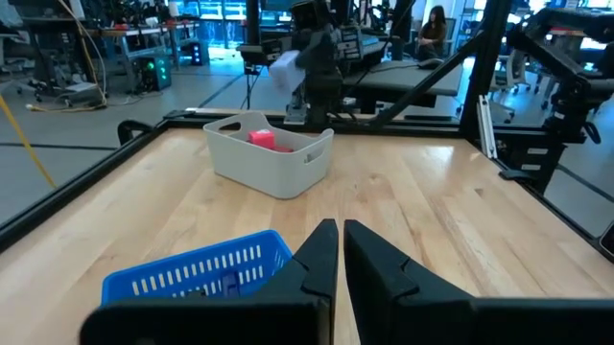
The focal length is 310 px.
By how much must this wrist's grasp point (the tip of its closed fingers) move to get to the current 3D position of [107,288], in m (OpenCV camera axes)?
(-0.171, 0.071, 0.136)

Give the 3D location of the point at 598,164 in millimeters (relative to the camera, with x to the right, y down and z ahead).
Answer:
(2638, -106, 2811)

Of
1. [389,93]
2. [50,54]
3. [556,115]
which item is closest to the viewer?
[556,115]

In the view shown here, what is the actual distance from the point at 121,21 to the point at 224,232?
4.612m

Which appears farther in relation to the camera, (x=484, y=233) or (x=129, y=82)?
(x=129, y=82)

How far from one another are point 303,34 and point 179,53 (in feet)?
15.876

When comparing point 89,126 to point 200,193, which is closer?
point 200,193

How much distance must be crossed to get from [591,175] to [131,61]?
514.5cm

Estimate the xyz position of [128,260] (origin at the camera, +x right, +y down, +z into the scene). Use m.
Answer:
(-0.210, 0.098, 0.358)

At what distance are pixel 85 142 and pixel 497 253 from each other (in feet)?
11.194

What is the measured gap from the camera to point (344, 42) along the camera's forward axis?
524 millimetres

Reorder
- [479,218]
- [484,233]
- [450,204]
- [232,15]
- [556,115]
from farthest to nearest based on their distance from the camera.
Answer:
[232,15] > [556,115] > [450,204] > [479,218] > [484,233]

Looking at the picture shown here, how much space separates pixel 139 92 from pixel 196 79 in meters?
1.145

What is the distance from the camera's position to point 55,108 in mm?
3719

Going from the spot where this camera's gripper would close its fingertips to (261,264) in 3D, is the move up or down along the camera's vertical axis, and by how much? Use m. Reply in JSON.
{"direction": "down", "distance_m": 0.073}

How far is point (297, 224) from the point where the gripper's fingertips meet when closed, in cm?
32.4

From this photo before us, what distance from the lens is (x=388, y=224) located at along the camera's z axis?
43.4cm

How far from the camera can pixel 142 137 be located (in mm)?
668

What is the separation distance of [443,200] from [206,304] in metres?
0.511

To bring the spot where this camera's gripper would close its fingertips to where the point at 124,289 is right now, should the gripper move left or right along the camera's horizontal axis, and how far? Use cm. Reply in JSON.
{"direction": "left", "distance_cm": 16.7}

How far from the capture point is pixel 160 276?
278 millimetres

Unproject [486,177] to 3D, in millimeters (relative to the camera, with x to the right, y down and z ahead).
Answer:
(328, 3, 571)

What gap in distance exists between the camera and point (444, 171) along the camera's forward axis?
59.1 cm

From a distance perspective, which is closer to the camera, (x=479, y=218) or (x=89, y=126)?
(x=479, y=218)

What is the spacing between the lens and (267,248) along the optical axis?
0.317 m

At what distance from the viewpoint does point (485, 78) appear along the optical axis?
2.285 ft

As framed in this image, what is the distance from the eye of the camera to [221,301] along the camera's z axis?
3.6cm
